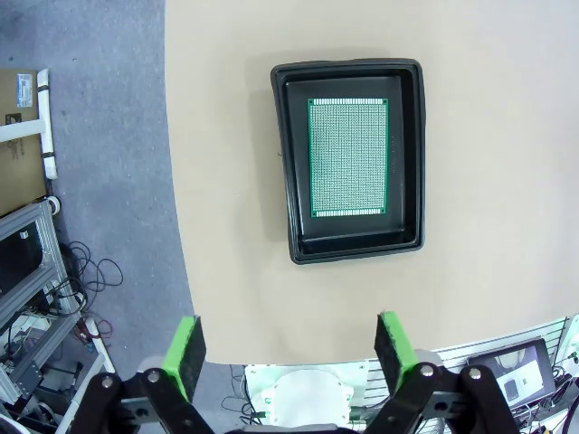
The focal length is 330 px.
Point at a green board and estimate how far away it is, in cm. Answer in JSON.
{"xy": [348, 127], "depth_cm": 30.5}
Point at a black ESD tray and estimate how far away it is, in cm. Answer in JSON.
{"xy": [318, 239], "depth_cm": 34.3}
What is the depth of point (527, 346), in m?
0.595
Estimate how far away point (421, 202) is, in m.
0.306
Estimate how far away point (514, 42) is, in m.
0.271
